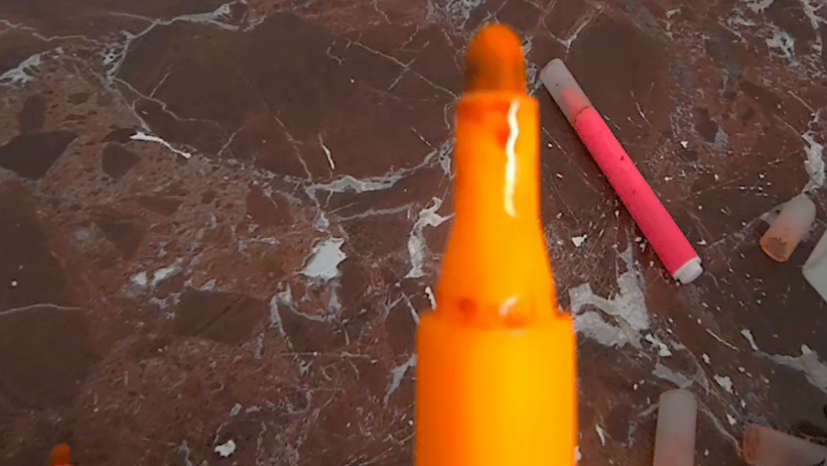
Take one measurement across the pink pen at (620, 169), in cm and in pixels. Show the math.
True size ≈ 13.4 cm
Edges: (548, 62), (694, 280)
Size in the image = sqrt((694 - 548)^2 + (280 - 62)^2) = 262 px
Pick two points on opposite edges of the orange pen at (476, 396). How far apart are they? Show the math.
True size ≈ 1.5 cm
Edges: (416, 396), (575, 396)
Size in the image = 575 - 416 = 159 px
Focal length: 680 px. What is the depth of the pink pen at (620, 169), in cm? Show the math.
Distance = focal length * true size / size in the image = 680 * 13.4 / 262 = 34.8 cm
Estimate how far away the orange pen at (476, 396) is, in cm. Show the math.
Distance = focal length * true size / size in the image = 680 * 1.5 / 159 = 6.4 cm
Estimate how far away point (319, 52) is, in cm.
35.9
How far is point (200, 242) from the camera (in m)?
0.28
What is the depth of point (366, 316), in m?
0.28
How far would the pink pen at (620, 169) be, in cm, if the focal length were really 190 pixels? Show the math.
Distance = focal length * true size / size in the image = 190 * 13.4 / 262 = 9.7 cm
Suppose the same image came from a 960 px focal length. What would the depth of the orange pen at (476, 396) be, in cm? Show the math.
Distance = focal length * true size / size in the image = 960 * 1.5 / 159 = 9.1 cm
